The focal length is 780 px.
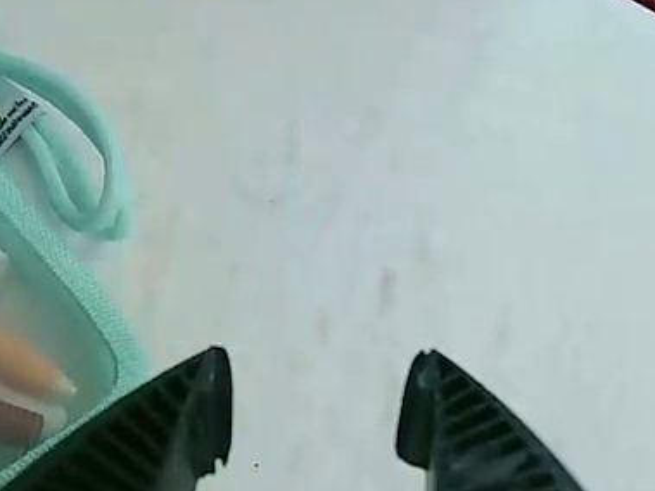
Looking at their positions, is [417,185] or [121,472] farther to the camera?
[417,185]

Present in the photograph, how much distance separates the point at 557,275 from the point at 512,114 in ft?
0.283

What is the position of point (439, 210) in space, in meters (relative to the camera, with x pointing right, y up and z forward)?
(0.045, 0.014, 0.317)

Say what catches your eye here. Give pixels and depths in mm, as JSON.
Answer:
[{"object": "pouch", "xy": [113, 344], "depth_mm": 233}]

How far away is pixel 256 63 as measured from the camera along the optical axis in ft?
1.058

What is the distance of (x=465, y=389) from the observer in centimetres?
12.2

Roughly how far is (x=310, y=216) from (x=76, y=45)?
0.356 feet

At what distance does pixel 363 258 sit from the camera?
28.9 centimetres

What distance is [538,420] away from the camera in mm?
280

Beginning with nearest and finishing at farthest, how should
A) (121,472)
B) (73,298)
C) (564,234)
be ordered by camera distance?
(121,472) < (73,298) < (564,234)

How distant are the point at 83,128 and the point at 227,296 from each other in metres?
0.076

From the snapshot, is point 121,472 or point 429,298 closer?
point 121,472

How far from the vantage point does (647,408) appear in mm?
303

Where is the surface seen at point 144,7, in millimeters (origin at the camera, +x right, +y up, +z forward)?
(-74, 96, 315)

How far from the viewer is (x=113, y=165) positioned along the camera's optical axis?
26.1cm

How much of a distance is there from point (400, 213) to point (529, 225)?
0.061 metres

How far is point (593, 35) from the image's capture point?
42.9 centimetres

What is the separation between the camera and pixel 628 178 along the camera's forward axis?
0.375 m
